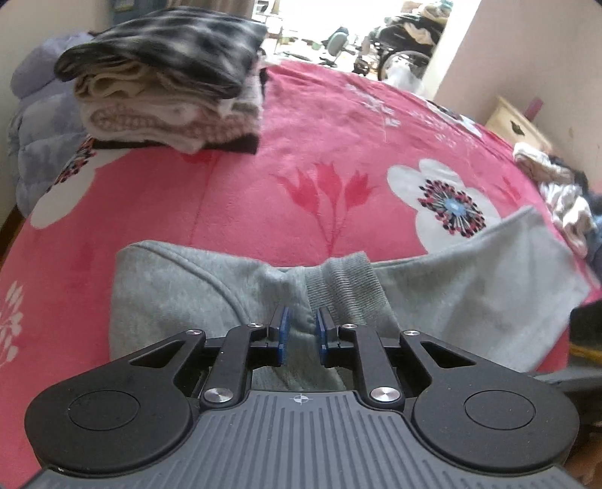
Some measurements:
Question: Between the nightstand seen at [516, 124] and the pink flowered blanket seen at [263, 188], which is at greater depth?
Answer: The nightstand.

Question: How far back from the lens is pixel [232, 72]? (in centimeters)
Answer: ~25.7 cm.

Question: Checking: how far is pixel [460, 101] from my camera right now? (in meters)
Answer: ~1.410 m.

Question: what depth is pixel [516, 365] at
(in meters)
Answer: ~0.220 m.

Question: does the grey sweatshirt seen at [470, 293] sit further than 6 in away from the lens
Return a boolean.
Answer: True

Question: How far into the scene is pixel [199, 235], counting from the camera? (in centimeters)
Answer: ~25.1 cm.

